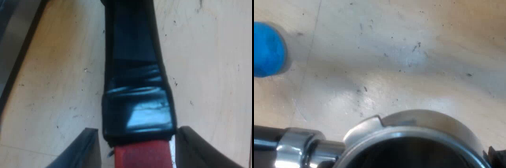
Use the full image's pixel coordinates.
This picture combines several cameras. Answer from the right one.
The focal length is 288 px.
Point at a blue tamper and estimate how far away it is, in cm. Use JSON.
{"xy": [268, 50], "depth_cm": 25.6}
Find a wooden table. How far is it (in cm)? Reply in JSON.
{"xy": [443, 62], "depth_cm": 26.0}
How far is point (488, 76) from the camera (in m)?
0.258
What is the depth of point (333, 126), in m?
0.290
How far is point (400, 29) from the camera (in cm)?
25.7
